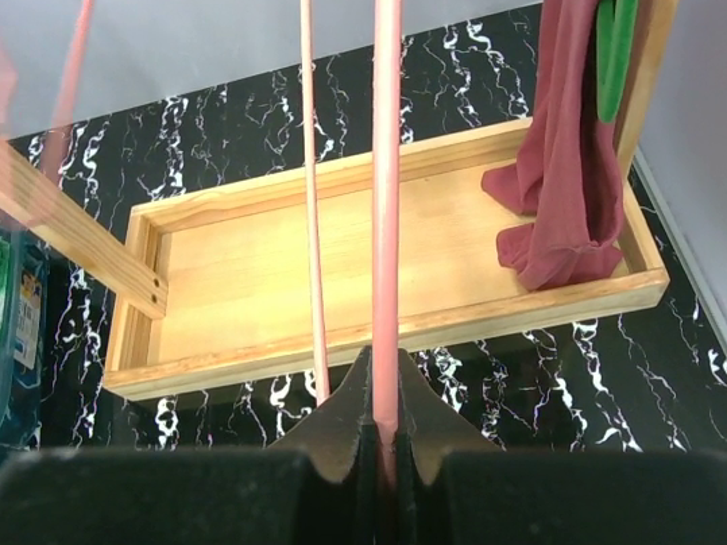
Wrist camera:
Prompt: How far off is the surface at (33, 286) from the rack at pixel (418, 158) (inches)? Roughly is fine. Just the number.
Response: 19

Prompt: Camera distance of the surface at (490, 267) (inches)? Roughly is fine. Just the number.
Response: 22

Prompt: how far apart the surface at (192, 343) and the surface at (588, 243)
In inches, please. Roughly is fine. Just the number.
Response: 18

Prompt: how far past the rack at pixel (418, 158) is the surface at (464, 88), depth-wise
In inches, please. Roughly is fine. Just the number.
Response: 4

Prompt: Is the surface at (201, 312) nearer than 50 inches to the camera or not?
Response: yes

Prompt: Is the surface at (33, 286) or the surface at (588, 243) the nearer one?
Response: surface at (588, 243)

